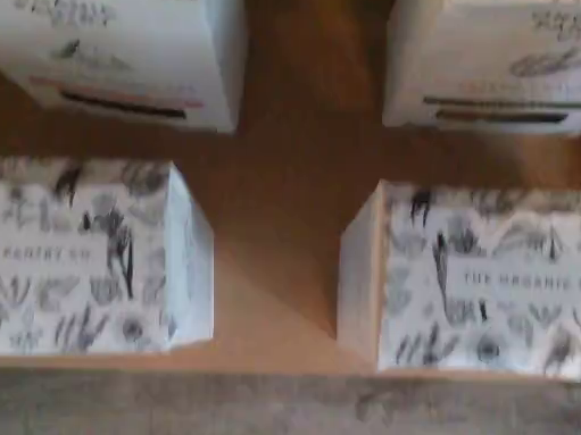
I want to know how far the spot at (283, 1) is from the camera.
0.443m
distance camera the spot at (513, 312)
0.226m
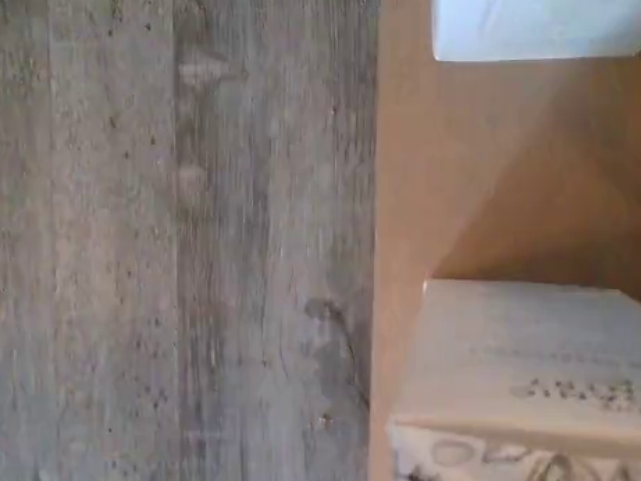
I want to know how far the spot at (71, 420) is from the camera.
0.385m
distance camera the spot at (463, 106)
0.284m
